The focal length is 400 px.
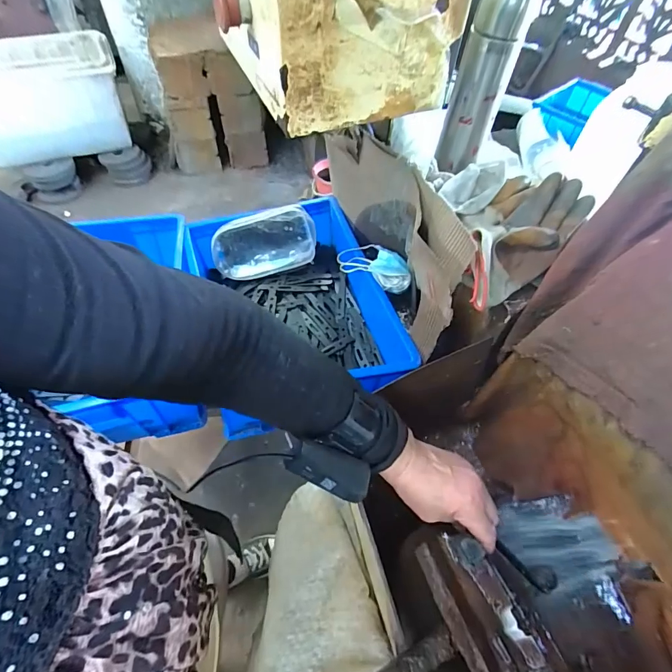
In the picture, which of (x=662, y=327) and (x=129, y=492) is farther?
(x=662, y=327)

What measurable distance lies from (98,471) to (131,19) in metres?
2.392

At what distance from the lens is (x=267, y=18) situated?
0.377 m

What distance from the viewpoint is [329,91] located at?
40.6cm

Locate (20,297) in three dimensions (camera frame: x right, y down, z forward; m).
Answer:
(-0.129, -0.016, 0.162)

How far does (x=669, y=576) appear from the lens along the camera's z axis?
340mm

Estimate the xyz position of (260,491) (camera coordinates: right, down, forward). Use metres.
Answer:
(-0.229, 0.472, 1.199)

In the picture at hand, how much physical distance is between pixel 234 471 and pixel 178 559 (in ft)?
3.611

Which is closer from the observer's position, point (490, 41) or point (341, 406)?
point (341, 406)

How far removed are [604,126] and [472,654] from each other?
669 millimetres

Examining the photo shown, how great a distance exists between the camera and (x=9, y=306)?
160 millimetres

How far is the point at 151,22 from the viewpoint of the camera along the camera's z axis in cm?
177.7

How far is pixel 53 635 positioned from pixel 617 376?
41.3cm

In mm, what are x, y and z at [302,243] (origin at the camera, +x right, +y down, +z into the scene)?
(-65, -180, 775)

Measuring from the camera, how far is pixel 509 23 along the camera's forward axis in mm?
450

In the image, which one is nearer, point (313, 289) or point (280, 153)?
point (313, 289)

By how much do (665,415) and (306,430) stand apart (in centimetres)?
29.4

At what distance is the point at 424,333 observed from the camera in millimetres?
579

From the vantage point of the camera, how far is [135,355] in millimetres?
211

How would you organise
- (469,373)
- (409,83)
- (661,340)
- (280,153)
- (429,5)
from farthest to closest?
(280,153) > (469,373) > (409,83) > (429,5) > (661,340)

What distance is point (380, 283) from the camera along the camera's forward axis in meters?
0.665

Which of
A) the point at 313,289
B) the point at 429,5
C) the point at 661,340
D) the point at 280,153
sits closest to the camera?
the point at 661,340

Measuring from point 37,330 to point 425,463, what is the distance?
33.5 centimetres
